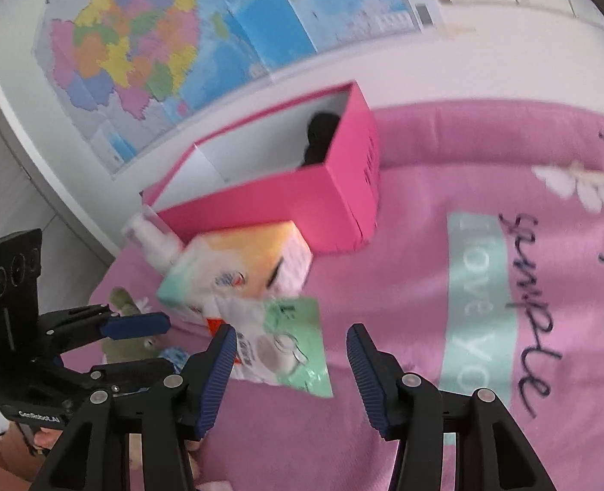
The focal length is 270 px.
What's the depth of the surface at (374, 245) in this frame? 9.0 inches
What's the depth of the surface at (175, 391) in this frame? 2.5 inches
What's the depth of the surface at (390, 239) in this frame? 8.8 inches
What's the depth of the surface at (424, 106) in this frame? 10.4 inches
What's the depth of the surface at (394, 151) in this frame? 12.1 inches
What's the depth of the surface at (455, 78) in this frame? 9.0 inches
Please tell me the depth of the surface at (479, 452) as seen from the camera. 1.6 inches
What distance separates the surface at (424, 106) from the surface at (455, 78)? 2.3 inches
